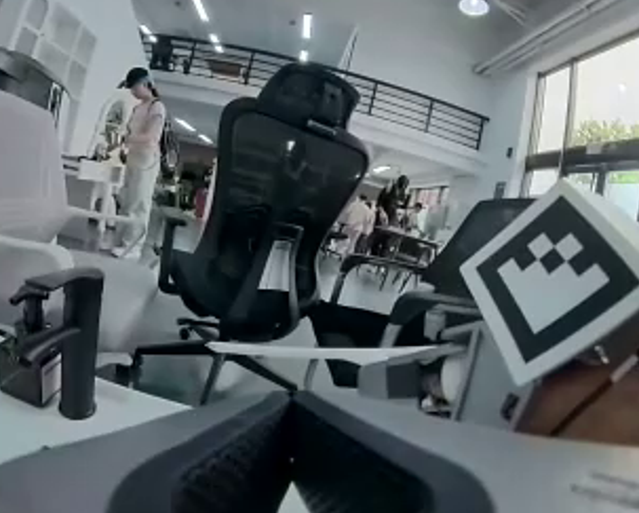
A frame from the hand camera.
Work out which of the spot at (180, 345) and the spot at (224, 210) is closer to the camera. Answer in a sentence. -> The spot at (224, 210) is nearer the lens.
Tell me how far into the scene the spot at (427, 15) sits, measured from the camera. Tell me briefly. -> 499.4 centimeters.
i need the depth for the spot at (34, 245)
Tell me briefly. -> Roughly 45.7 centimeters from the viewpoint.
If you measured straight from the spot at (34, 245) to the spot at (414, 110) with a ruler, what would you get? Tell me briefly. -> roughly 627.1 centimeters
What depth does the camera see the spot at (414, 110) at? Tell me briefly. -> Estimated at 559.7 centimeters.
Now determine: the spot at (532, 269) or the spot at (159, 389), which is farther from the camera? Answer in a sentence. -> The more distant is the spot at (159, 389).
